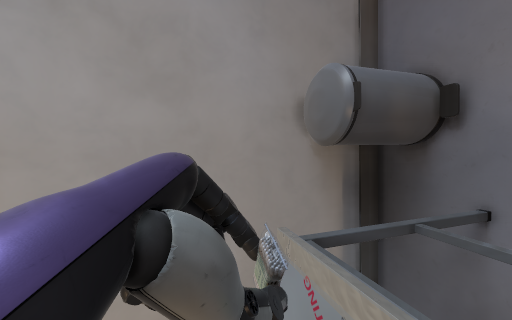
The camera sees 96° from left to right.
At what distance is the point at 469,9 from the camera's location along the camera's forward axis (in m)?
0.655

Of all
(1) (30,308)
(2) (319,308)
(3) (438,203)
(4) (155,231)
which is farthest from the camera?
(3) (438,203)

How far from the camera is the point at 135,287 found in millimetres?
114

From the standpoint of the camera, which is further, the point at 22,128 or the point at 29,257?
the point at 22,128

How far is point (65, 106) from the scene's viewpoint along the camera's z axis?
0.640m

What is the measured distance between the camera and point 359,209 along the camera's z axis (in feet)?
3.146

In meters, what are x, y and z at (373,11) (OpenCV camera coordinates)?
(0.480, -0.607, 0.945)

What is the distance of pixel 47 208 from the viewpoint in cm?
8.7

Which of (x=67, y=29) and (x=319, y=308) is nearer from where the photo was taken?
(x=319, y=308)

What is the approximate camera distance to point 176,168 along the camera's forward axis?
0.558 feet

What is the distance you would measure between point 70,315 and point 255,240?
0.731 ft

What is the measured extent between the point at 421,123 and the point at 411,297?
24.97 inches

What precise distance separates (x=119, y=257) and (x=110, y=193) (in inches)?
1.24

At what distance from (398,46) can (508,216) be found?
2.115ft

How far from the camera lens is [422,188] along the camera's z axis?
0.797 metres

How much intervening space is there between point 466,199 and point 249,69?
77.8 centimetres

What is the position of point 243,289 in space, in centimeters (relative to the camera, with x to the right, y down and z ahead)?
(-0.8, 8.8, 15.7)

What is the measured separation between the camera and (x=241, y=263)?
0.809 meters

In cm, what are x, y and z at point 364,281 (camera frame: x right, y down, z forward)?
(14.2, 15.9, 30.3)

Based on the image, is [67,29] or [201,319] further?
[67,29]

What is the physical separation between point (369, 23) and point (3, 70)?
3.970 feet

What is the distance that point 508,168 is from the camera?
586mm

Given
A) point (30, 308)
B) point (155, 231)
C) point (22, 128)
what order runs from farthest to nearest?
point (22, 128), point (155, 231), point (30, 308)
